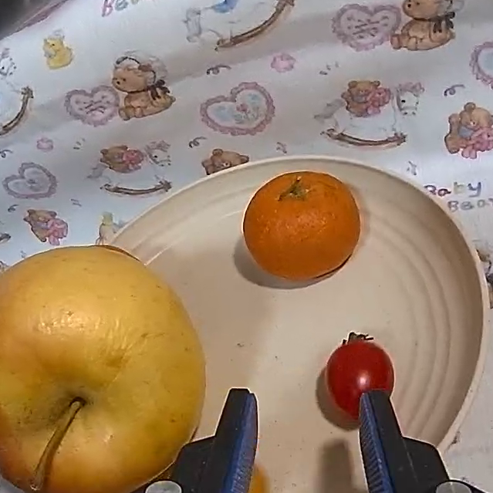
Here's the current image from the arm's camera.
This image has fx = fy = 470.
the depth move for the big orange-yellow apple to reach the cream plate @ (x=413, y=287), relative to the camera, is farther
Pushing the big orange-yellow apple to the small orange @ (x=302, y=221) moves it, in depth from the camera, farther
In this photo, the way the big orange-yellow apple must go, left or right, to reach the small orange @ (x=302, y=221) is right.
